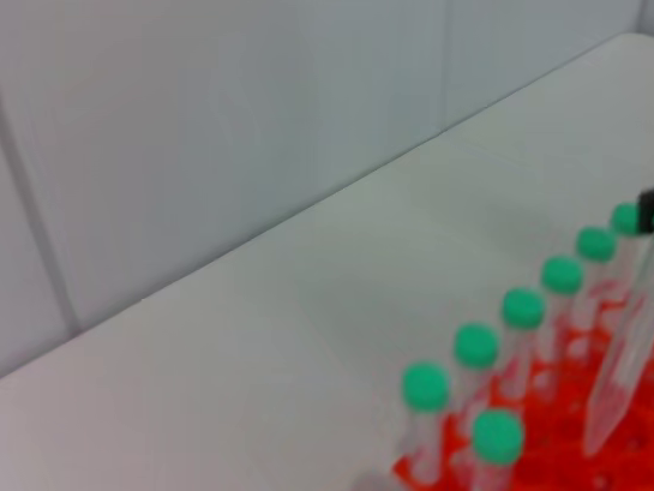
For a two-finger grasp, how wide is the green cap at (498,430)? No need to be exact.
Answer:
0.02 m
